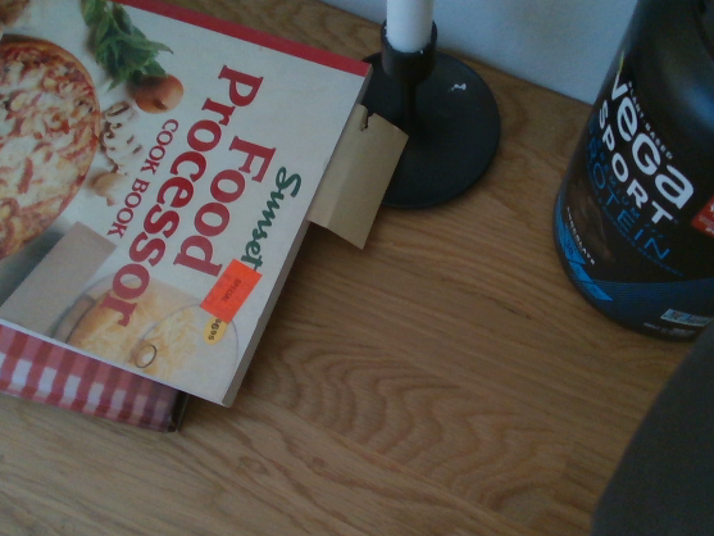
depth difference (the spot at (489, 318) farther than the spot at (583, 153)) (cm) = 7.8
sensor-to-spot at (112, 110) distance (cm) = 43.6
depth at the spot at (291, 234) (cm) = 40.7
the spot at (477, 167) camera range (cm) = 43.8
distance from the spot at (291, 234) to the spot at (555, 59) (cm) = 17.9
the spot at (555, 59) depth (from camera) (cm) = 43.5
